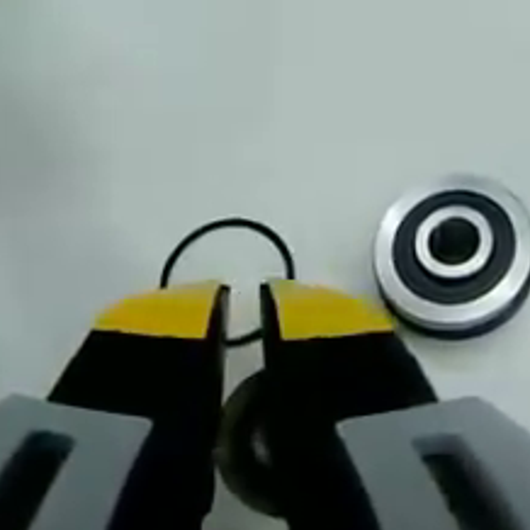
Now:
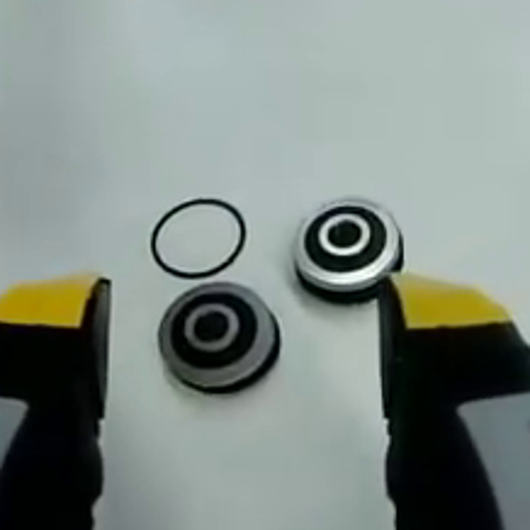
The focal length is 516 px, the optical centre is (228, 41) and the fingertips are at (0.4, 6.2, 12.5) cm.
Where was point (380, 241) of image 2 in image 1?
[508, 241]
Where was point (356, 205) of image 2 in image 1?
[455, 189]
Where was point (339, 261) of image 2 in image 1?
[452, 285]
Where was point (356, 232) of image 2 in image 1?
[471, 234]
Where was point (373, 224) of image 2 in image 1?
[491, 216]
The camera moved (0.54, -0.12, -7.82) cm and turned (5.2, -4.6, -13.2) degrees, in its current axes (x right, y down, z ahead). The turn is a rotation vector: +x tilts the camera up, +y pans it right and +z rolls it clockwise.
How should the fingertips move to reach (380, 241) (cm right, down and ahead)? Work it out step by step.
Same point in image 1: (508, 241)
Lens distortion: too large to triangulate
Estimated depth ≈ 17.5 cm
Right of the camera ≈ 5.6 cm
Down from the camera ≈ 7.4 cm
Offset = (right, down, depth) - fingertips = (5.6, 7.4, 17.5) - (0.4, 6.2, 12.5) = (5.2, 1.2, 5.0) cm
Would closing now pinch that exact spot? no
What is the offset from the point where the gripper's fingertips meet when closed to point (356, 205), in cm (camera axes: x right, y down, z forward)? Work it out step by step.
Same point in image 1: (455, 189)
Lens distortion: significant, but it mostly cancels in the depth
With the camera's turn undone = (455, 189) rotated by (-5.2, 4.6, 13.2) degrees = (466, 305)
Shift in x = 466 - 356 = 110 px
Pixels from centre = 466 - 228 = 238 px
Depth = (focal length · move right - pixels from centre · move ahead) / shift = (516 · 0.54 - 238 · (-7.82)) / 110 = (278.64 - (-1861.16)) / 110 = 2139.8 / 110 = 19.5 cm
Right of the camera ≈ 5.1 cm
Down from the camera ≈ 6.6 cm
Offset = (right, down, depth) - fingertips = (5.1, 6.6, 19.5) - (0.4, 6.2, 12.5) = (4.7, 0.4, 7.0) cm
Would closing now pinch that exact spot? no
